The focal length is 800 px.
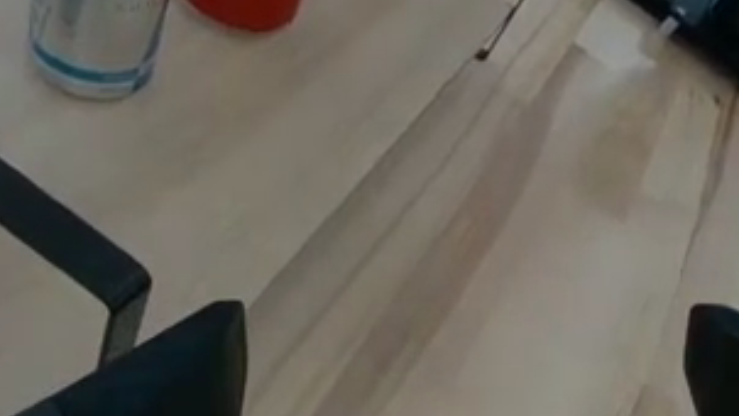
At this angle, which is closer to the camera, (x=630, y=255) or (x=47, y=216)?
(x=47, y=216)

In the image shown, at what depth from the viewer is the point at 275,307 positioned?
0.375 meters

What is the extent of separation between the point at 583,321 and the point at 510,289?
1.86 inches

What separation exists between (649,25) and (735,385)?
0.650 metres

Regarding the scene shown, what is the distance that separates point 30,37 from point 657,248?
37.9 centimetres

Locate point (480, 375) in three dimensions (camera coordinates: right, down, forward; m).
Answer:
(0.056, 0.084, 0.393)

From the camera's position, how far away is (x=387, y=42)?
451 millimetres

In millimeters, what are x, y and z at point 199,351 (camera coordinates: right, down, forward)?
(-18, 16, 87)

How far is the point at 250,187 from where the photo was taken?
0.352 meters

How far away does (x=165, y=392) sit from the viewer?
0.078 metres

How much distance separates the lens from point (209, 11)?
1.296ft

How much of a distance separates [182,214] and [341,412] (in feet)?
0.367

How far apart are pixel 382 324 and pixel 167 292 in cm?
12.0

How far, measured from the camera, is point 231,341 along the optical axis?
98 mm

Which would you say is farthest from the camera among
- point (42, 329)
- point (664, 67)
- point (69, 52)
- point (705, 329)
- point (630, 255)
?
point (664, 67)

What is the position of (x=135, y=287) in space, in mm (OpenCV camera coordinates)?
(-44, 15, 152)

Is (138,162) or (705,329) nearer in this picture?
(705,329)

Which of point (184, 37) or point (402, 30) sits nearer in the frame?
point (184, 37)

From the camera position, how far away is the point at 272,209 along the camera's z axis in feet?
1.147

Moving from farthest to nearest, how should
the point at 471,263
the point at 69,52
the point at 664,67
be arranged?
the point at 664,67 → the point at 471,263 → the point at 69,52

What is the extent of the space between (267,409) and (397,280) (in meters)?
0.101

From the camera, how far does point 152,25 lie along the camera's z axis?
12.99 inches

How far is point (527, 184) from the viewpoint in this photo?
0.494 m
